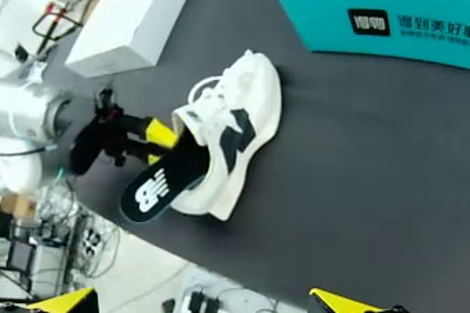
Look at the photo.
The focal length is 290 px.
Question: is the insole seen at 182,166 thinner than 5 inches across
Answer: Yes

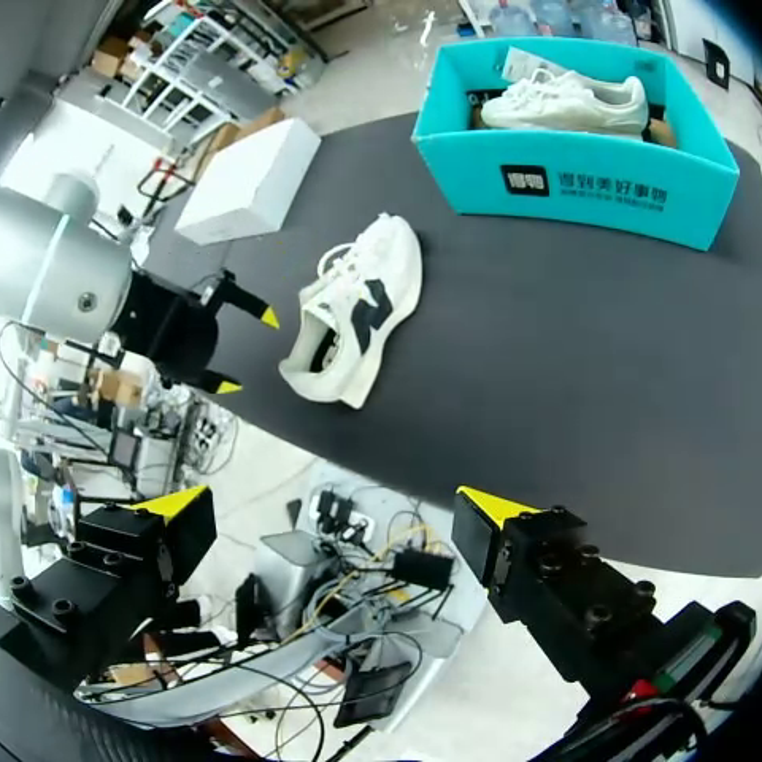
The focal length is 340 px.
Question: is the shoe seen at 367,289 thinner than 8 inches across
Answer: Yes

